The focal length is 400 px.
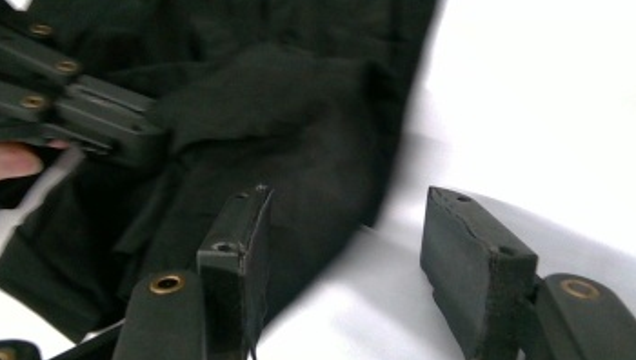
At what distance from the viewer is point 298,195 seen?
0.397ft

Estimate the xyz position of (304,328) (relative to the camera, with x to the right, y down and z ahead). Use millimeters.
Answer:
(-4, 48, 127)

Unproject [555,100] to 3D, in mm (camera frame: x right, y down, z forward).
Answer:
(72, -24, 122)

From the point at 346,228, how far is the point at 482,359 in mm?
50

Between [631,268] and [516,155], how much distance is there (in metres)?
0.04

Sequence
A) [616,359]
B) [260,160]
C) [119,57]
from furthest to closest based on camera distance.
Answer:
[119,57], [260,160], [616,359]

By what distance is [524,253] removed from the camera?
0.07 metres

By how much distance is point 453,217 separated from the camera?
85 millimetres

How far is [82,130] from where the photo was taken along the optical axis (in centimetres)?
14.5

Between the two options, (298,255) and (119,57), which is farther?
(119,57)

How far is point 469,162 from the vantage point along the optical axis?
0.417 ft

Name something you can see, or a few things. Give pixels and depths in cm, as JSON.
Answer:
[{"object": "shorts", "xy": [288, 140], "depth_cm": 13.6}]

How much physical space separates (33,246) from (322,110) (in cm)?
12.7

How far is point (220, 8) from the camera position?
0.20m

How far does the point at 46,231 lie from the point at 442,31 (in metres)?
0.17

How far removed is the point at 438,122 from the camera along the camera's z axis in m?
0.14

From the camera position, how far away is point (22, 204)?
0.22 metres

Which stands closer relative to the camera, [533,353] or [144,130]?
[533,353]
